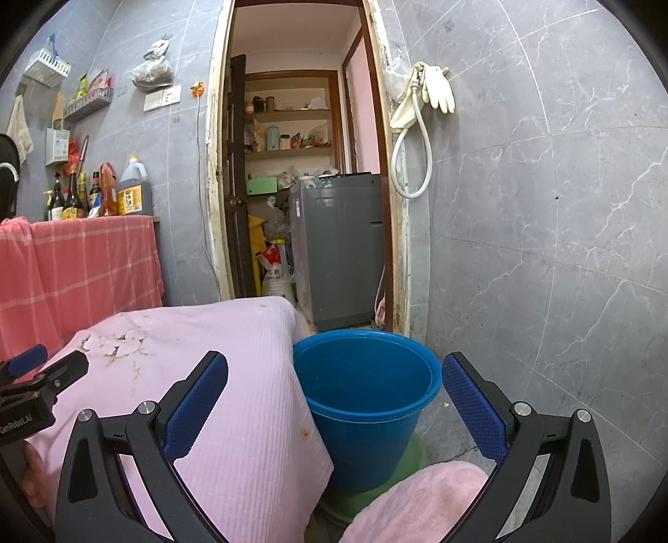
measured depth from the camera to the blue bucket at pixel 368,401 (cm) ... 54.9
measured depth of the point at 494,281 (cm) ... 65.9
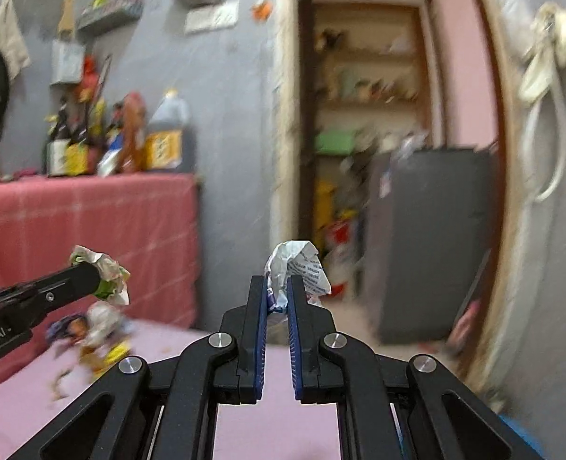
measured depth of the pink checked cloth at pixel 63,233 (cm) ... 33.7
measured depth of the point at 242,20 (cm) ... 68.1
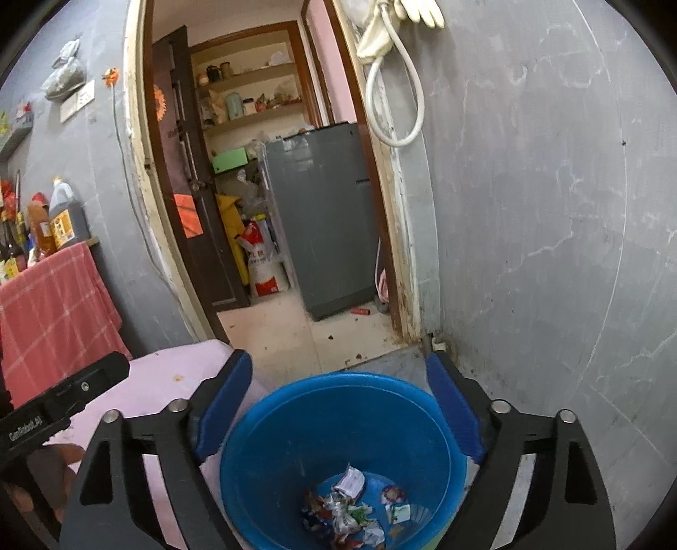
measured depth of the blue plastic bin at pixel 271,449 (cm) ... 30.3
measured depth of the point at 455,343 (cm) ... 84.7
